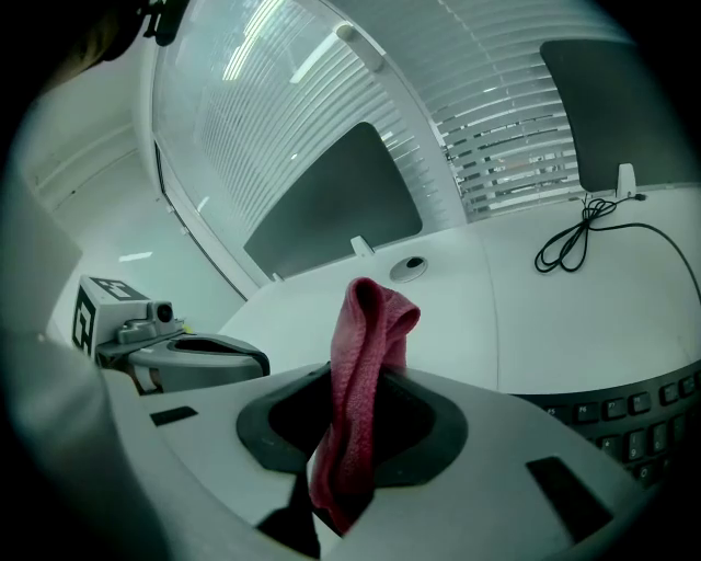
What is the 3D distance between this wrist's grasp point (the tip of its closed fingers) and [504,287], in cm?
17.8

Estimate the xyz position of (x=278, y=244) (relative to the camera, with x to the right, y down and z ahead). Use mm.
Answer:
(-276, -135, 565)

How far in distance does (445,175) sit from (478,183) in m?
0.063

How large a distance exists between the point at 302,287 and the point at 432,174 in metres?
0.452

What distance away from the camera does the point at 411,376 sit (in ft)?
0.253

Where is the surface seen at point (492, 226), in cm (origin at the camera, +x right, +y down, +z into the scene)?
(23.8, -9.6, 22.8)

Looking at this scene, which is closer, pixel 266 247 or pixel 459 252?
pixel 459 252

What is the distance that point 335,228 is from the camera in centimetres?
40.7

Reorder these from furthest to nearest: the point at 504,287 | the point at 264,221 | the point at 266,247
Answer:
the point at 266,247 → the point at 264,221 → the point at 504,287

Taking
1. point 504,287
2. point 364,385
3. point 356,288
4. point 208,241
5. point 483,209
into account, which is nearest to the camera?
point 364,385

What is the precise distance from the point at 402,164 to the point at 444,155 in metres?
0.080

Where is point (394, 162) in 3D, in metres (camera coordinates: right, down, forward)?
(0.072, -0.211, 0.251)

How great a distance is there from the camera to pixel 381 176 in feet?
0.903

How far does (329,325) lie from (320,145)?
0.407 metres

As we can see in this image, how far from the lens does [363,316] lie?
0.098 meters

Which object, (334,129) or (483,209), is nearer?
(483,209)

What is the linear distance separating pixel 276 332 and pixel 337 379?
1.092 feet

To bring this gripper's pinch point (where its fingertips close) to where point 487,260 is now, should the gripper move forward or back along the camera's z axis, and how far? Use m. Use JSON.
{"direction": "forward", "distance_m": 0.077}

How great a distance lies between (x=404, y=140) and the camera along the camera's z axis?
24.1cm

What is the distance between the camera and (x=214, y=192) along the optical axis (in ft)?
2.017

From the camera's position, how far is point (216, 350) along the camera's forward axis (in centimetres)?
11.9

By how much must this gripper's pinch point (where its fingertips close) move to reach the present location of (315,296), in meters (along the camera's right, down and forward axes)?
(-0.086, -0.017, 0.290)

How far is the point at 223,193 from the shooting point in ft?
1.938

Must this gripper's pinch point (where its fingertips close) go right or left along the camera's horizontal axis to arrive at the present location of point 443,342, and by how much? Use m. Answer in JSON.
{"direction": "right", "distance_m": 0.092}

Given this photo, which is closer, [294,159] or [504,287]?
[504,287]

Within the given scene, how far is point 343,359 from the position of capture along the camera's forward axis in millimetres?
90

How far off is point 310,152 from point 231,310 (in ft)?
6.297
